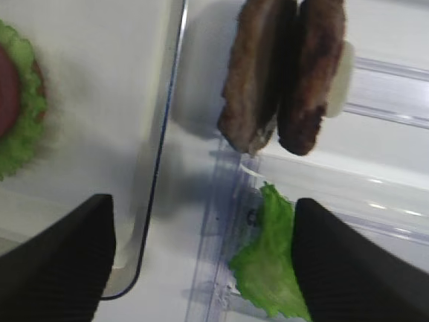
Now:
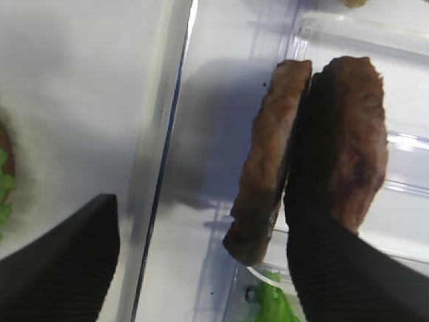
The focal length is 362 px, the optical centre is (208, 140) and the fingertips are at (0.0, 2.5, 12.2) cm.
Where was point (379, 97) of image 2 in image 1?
out of view
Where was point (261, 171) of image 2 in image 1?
[244, 51]
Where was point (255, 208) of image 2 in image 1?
[240, 85]
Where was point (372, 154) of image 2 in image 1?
[332, 26]
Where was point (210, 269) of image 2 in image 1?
[215, 196]
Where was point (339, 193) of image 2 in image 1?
[307, 65]
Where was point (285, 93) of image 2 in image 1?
out of view
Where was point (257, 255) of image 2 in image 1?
[245, 130]
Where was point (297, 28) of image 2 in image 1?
out of view
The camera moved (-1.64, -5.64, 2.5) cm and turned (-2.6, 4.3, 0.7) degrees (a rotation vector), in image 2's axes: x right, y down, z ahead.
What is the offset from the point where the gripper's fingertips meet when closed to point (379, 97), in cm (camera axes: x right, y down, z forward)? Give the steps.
In image 1: out of view, so can't triangulate
Depth ≈ 12.8 cm
Right of the camera = (x − centre x) × depth ÷ focal length = (379 − 208) × 12.8 ÷ 362 = 6.0 cm
Down from the camera = (y − centre y) × depth ÷ focal length = (97 − 140) × 12.8 ÷ 362 = -1.5 cm
From the fingertips = (right, down, depth) − fingertips = (6.0, -1.5, 12.8) − (0.0, 2.5, 12.2) = (6.0, -4.0, 0.6) cm
Between the fingers? no
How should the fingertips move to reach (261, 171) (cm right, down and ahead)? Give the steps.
In image 1: (244, 51)
Lens distortion: small
Without the rotation = (244, 51) rotated by (2.6, -4.3, -0.7) degrees = (216, 34)
Disparity in y = 34 − 171 = -137 px
Pixels from centre = 34 − 140 = -106 px
Depth = (focal length × move down − pixels from centre × move ahead) ÷ disparity = (362 × (-5.64) − (-106) × 2.5) ÷ (-137) = (-2041.68 − (-265)) ÷ (-137) = -1776.68 ÷ (-137) = 13.0 cm
Right of the camera = (x − centre x) × depth ÷ focal length = (261 − 208) × 13.0 ÷ 362 = 1.9 cm
Down from the camera = (y − centre y) × depth ÷ focal length = (171 − 140) × 13.0 ÷ 362 = 1.1 cm
From the fingertips = (right, down, depth) − fingertips = (1.9, 1.1, 13.0) − (0.0, 2.5, 12.2) = (1.9, -1.4, 0.8) cm
Between the fingers? maybe
